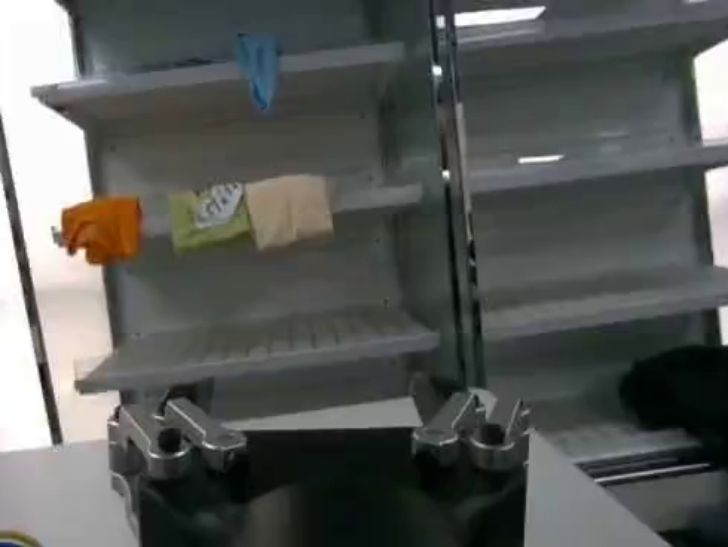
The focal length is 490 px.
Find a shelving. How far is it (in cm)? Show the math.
Location: (159, 360)
Endpoints: (93, 368), (419, 325)
Apparent size = √((419 − 93)² + (368 − 325)²) = 329 px
Physical size ≈ 86.0 cm
Distance from the camera = focal length × physical size ÷ apparent size = 490 × 86.0 ÷ 329 = 128.1 cm
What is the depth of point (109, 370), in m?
1.25
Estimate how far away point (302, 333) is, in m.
1.35
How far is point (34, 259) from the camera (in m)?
1.75
